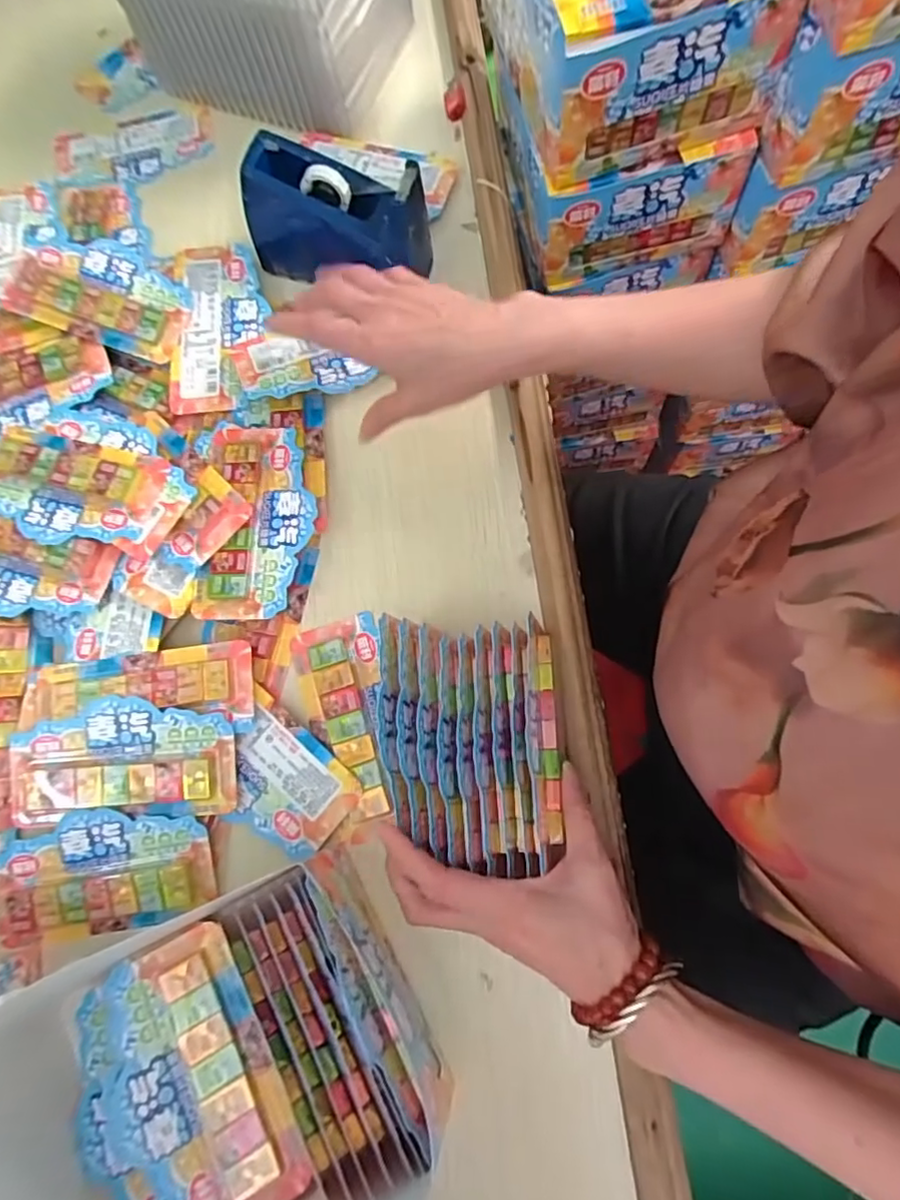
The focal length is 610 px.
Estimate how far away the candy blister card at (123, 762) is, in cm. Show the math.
Edges: (9, 766), (235, 750)
Real size ≈ 14.7 cm
Size in the image = √((235 - 9)² + (766 - 750)²) = 227 px
Depth = focal length × real size / size in the image = 610 × 14.7 / 227 = 39.5 cm
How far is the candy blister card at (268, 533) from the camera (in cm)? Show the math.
Edges: (267, 427), (247, 621)
Real size ≈ 13.8 cm
Size in the image = √((267 - 247)² + (621 - 427)²) = 195 px
Depth = focal length × real size / size in the image = 610 × 13.8 / 195 = 43.2 cm
